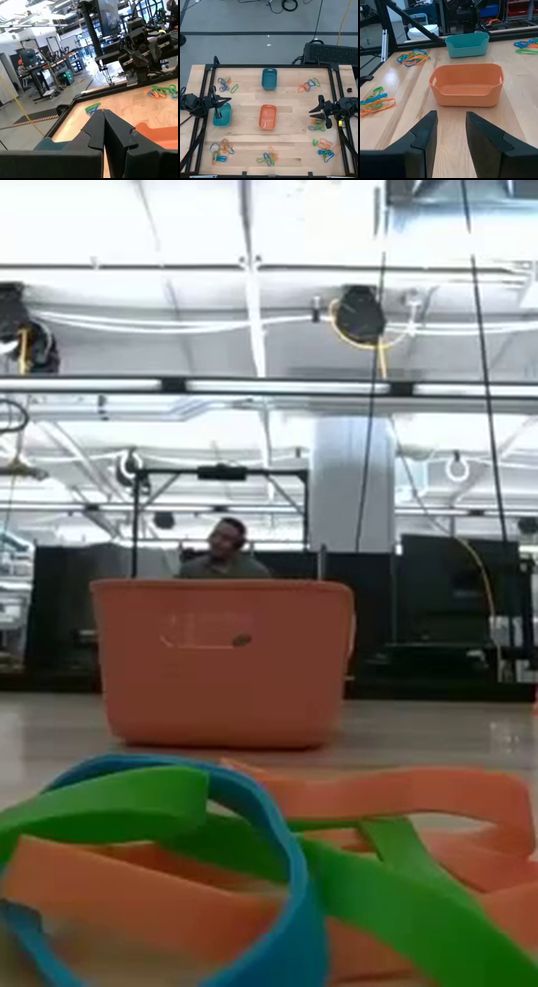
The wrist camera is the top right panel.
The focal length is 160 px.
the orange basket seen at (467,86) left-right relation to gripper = Right
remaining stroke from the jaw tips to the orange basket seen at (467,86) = 28.8 centimeters
